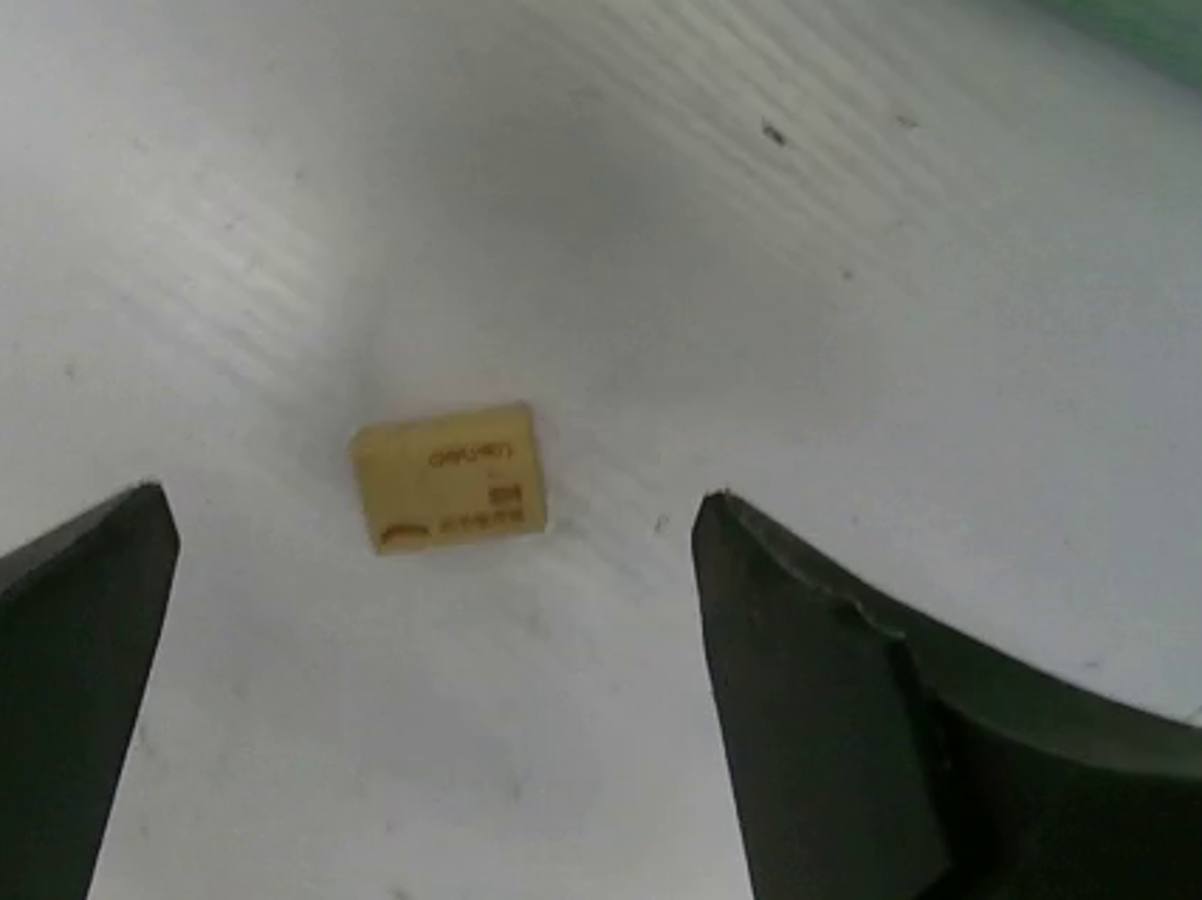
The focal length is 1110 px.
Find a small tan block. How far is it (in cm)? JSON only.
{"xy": [452, 481], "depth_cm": 19.7}
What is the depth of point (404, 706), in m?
0.225
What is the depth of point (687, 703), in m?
0.221
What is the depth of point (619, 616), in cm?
21.6
